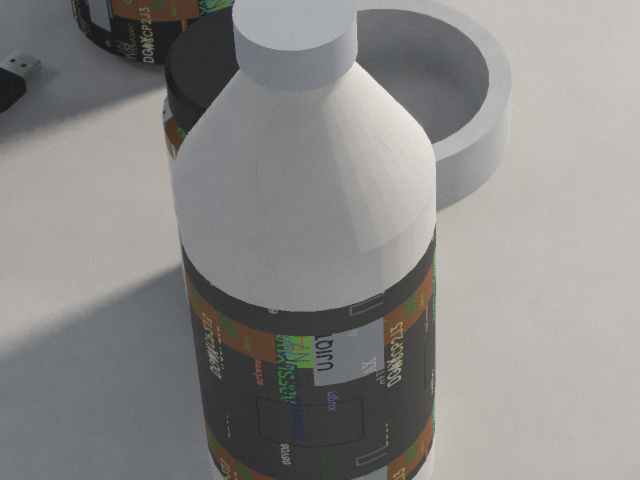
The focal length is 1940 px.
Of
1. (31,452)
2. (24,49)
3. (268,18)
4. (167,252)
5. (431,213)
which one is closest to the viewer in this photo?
(268,18)

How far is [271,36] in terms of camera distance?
1.512 feet

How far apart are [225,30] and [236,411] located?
116 mm

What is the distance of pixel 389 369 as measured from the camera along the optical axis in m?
0.523

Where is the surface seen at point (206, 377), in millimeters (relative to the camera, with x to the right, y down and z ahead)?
(-32, 39, 543)

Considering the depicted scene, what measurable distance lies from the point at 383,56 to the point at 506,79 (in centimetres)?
6.3

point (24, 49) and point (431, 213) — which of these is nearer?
point (431, 213)

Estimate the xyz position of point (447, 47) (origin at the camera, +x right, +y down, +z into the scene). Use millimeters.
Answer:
(46, -70, 704)

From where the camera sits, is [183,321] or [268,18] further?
[183,321]

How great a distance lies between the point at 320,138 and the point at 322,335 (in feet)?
0.186

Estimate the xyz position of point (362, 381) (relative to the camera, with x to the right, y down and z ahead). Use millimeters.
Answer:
(11, 38, 520)

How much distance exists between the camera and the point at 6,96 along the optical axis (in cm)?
70.4

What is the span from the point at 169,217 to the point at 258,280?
0.183 meters

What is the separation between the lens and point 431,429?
1.871 ft

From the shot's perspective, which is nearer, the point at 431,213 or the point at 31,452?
the point at 431,213

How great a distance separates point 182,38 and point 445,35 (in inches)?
6.07

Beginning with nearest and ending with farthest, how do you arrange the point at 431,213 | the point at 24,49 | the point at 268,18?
the point at 268,18
the point at 431,213
the point at 24,49

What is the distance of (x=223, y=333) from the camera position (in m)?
0.515

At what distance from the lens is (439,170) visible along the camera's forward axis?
0.651 meters

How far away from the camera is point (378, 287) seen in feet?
1.629

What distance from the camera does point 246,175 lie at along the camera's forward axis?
48.0 centimetres

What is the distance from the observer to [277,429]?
0.533m

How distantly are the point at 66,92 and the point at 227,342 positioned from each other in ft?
0.739
